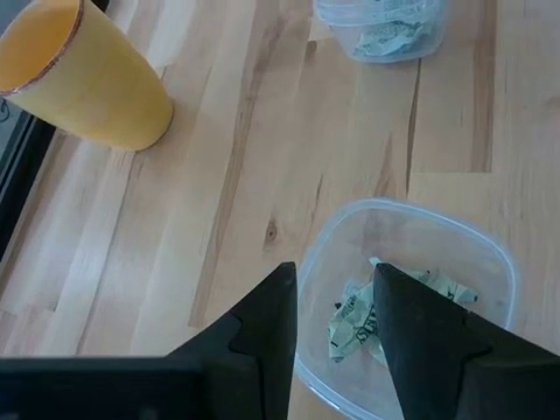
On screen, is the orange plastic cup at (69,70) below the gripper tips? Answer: No.
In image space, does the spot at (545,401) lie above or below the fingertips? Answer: In the image, the spot at (545,401) is below the fingertips.
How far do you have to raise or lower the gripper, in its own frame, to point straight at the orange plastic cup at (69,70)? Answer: Move 60 millimetres up.
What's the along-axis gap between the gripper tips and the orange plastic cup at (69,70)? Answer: 151 millimetres from the fingertips.
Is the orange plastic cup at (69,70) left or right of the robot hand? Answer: Easy: left.
